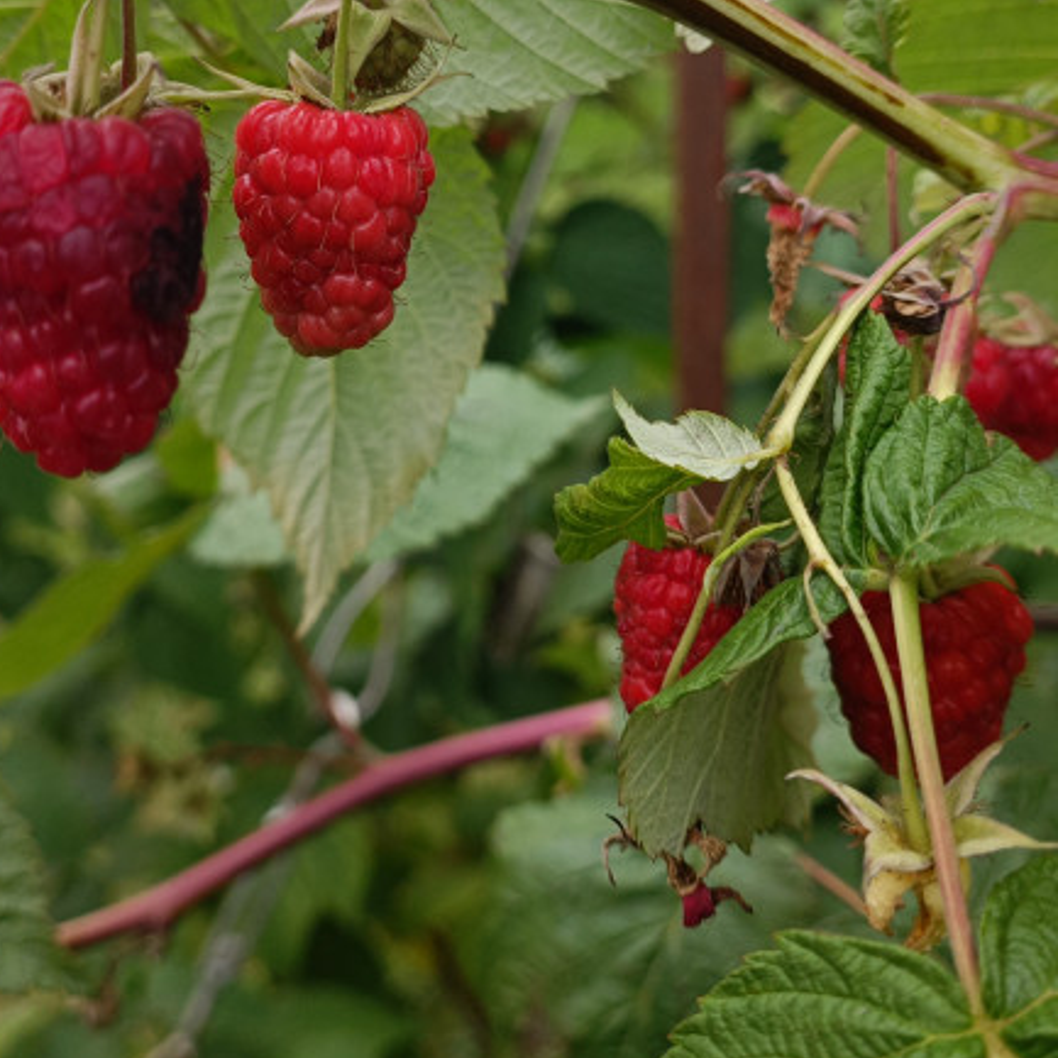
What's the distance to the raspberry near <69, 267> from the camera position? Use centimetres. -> ~16.8 cm.
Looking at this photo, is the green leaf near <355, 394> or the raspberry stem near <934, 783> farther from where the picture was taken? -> The green leaf.
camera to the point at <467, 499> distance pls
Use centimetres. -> ~31.2 cm.
